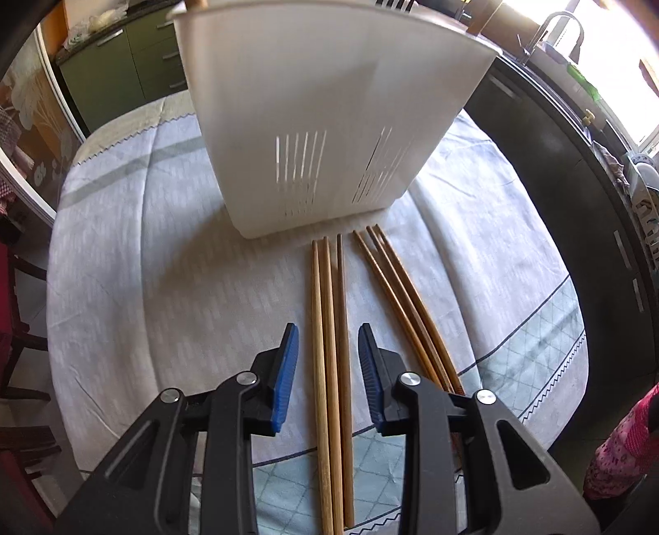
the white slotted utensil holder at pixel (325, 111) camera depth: 91 millimetres.
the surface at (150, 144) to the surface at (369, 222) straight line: 252 millimetres.
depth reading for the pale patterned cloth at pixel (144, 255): 166 millimetres.
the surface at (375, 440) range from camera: 146 millimetres.
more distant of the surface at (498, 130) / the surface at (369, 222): The surface at (498, 130).
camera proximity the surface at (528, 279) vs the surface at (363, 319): The surface at (363, 319).
